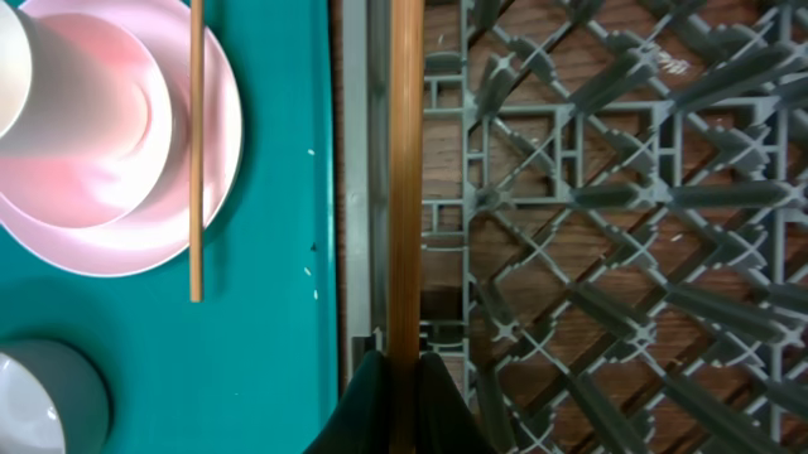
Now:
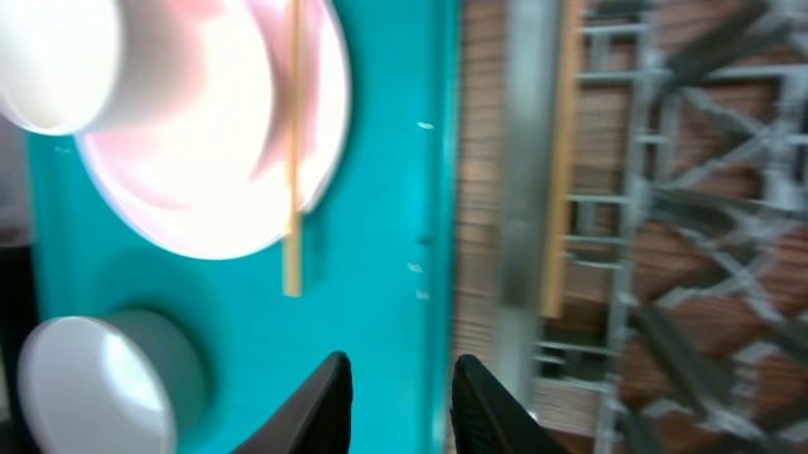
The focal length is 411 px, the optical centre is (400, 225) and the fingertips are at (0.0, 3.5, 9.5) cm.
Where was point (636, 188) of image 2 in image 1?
[469, 192]
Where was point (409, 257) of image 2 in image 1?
[303, 263]
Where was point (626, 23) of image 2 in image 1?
[453, 74]
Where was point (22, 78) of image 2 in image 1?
out of view
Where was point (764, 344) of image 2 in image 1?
[566, 302]
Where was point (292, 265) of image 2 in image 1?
[195, 274]
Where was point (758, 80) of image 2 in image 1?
[540, 114]
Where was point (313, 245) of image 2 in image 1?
[216, 259]
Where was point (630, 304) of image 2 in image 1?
[472, 281]
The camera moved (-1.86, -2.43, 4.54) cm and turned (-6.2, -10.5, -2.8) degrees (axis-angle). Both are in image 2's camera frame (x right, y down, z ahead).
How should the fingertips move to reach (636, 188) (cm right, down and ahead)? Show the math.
Same point in image 1: (469, 192)
Lens distortion: small
Without the rotation = (469, 192) rotated by (6.2, 10.5, 2.8) degrees = (554, 149)
Parallax in x = 554 − 636 = -82 px
Pixels from centre = 554 − 400 = 154 px
Depth = (focal length × move right − pixels from centre × move ahead) ÷ parallax = (411 × (-1.86) − 154 × 4.54) ÷ (-82) = (-764.46 − 699.16) ÷ (-82) = -1463.62 ÷ (-82) = 17.8 cm
Right of the camera = (x − centre x) × depth ÷ focal length = (636 − 400) × 17.8 ÷ 411 = 10.2 cm
Down from the camera = (y − centre y) × depth ÷ focal length = (188 − 225) × 17.8 ÷ 411 = -1.6 cm
Offset = (right, down, depth) − fingertips = (10.2, -1.6, 17.8) − (0.0, 3.5, 9.5) = (10.2, -5.1, 8.3) cm
Would closing now pinch that exact spot? no
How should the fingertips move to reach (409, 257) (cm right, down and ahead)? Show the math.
Same point in image 1: (303, 263)
Lens distortion: small
Without the rotation = (303, 263) rotated by (6.2, 10.5, 2.8) degrees = (380, 215)
Parallax in y = 215 − 257 = -42 px
Pixels from centre = 215 − 225 = -10 px
Depth = (focal length × move down − pixels from centre × move ahead) ÷ parallax = (411 × (-2.43) − (-10) × 4.54) ÷ (-42) = (-998.73 − (-45.4)) ÷ (-42) = -953.33 ÷ (-42) = 22.7 cm
Right of the camera = (x − centre x) × depth ÷ focal length = (409 − 400) × 22.7 ÷ 411 = 0.5 cm
Down from the camera = (y − centre y) × depth ÷ focal length = (257 − 225) × 22.7 ÷ 411 = 1.8 cm
Offset = (right, down, depth) − fingertips = (0.5, 1.8, 22.7) − (0.0, 3.5, 9.5) = (0.5, -1.7, 13.2) cm
Would closing now pinch that exact spot? no
